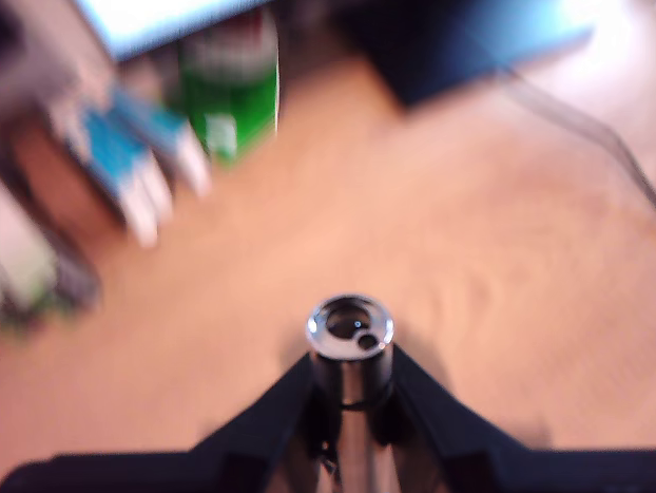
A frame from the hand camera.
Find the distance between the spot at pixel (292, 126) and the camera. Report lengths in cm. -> 41.8 centimeters
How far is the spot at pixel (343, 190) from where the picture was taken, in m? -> 0.371 meters
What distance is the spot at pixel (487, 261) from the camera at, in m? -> 0.317 meters
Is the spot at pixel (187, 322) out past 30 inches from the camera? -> no
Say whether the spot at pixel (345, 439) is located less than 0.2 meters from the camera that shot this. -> yes
